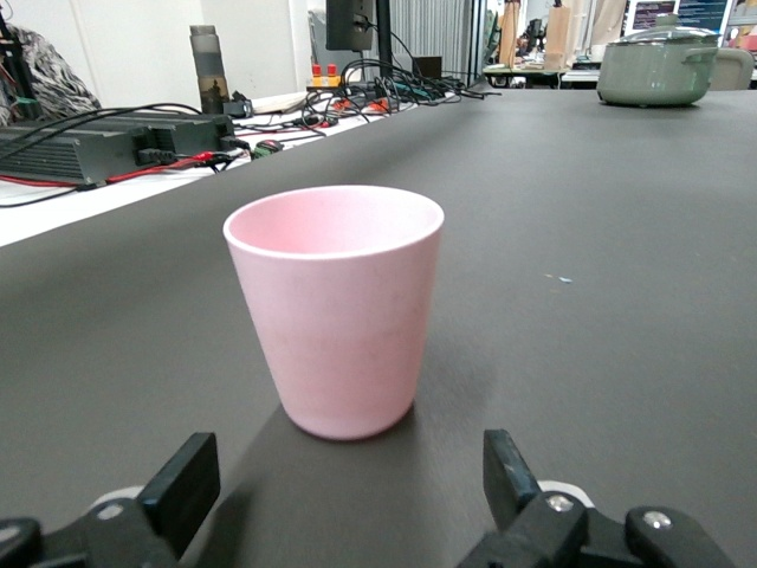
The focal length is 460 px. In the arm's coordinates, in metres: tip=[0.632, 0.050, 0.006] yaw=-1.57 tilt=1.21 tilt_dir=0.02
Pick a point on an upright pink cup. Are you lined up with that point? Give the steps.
Upright pink cup: pixel (336, 309)
Going straight down, the gripper lands at: (353, 462)
Error right in the image ≈ 0.000 m
Error up in the image ≈ 0.000 m
Image right, in the arm's axes = (cos(yaw), sin(yaw)) = (cos(-1.57), sin(-1.57)) = (0.001, -1.000)
Image up, in the arm's axes = (-sin(yaw), cos(yaw)) = (1.000, 0.001)
Move = error right × image right + error up × image up = 0.000 × (0.001, -1.000) + 0.000 × (1.000, 0.001) = (0.000, 0.000) m
New position = tip + move = (0.632, 0.050) + (0.000, 0.000) = (0.632, 0.050) m
Distance to move = √(0.000² + 0.000²) = 0.000 m
Lined up (within 0.02 m)? 0.000 < 0.02, so yes
